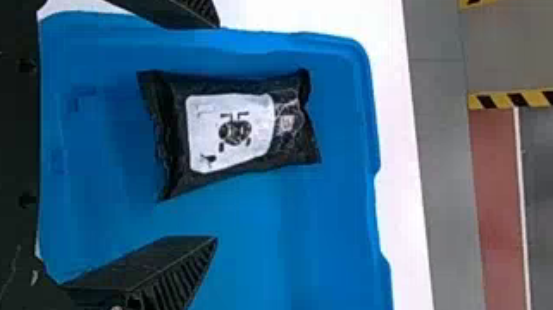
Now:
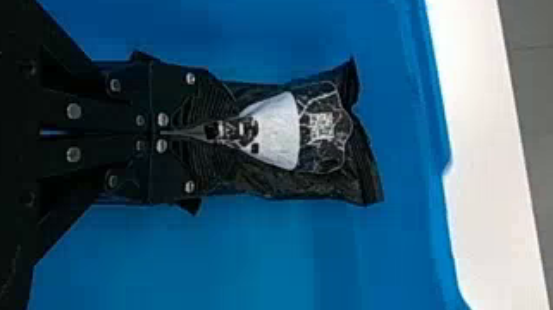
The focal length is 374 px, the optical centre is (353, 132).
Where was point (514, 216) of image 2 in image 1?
[412, 199]
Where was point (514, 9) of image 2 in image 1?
[410, 25]
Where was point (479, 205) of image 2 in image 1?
[391, 192]
